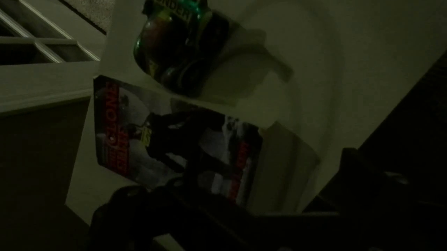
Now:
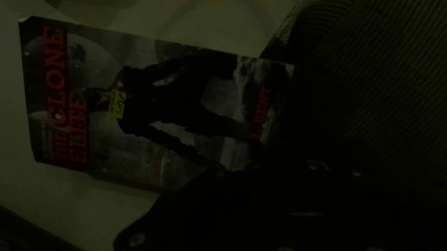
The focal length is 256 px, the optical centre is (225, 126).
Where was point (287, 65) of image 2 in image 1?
moved
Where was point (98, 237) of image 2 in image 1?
out of view
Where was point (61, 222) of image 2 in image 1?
out of view
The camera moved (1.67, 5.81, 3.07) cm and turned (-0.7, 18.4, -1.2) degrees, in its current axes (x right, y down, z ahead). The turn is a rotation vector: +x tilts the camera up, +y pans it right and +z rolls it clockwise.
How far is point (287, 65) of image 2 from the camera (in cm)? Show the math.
In image 1: it moved, so can't triangulate
Depth: about 15.7 cm
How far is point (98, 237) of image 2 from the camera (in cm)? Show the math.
In image 1: out of view, so can't triangulate
Depth: about 24.4 cm
